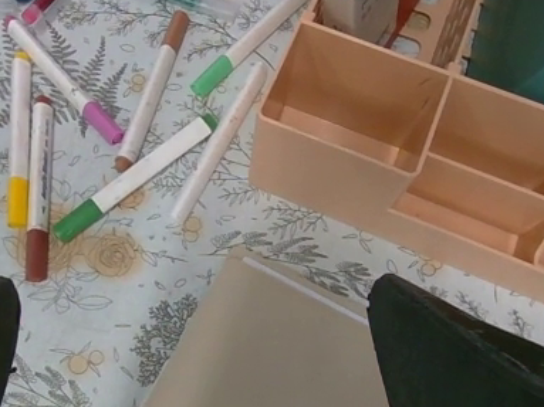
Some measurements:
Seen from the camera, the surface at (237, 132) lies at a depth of 402mm.
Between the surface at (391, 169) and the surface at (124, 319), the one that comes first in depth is the surface at (391, 169).
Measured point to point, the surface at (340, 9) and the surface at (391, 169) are 96mm apart.
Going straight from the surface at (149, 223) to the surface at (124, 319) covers 61mm.
